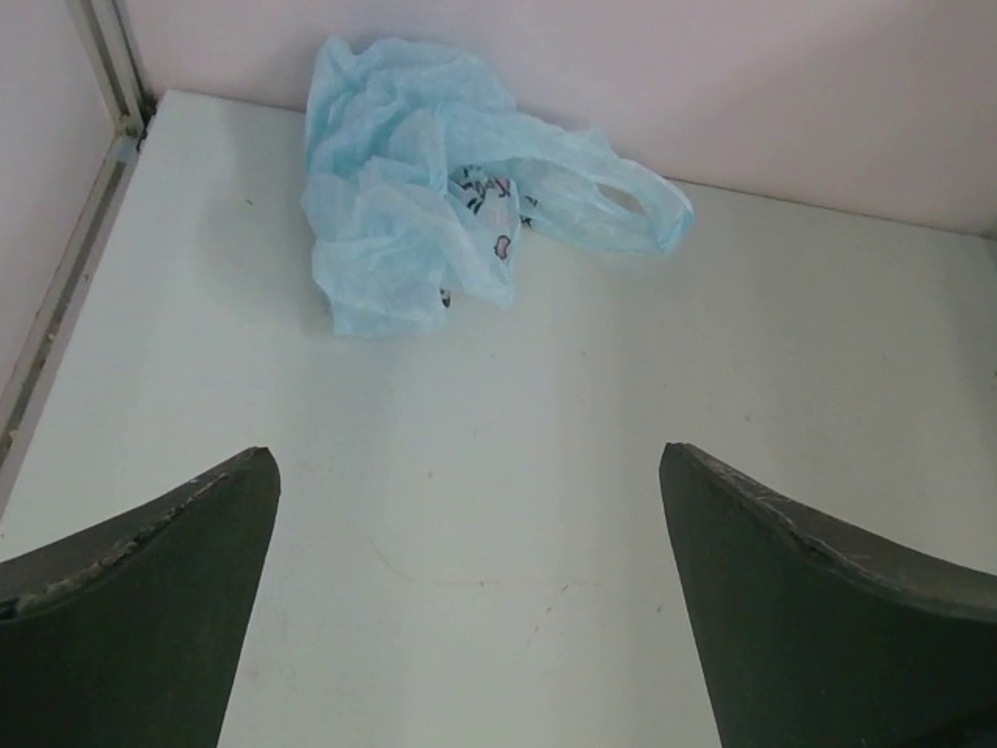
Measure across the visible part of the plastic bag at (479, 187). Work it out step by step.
Real size ≈ 28.3 cm
Edges: (306, 187), (675, 187)
Size in pixels = 675 - 306 = 369 px
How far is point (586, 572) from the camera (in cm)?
46.6
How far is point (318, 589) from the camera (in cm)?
43.0
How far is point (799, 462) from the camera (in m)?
0.536
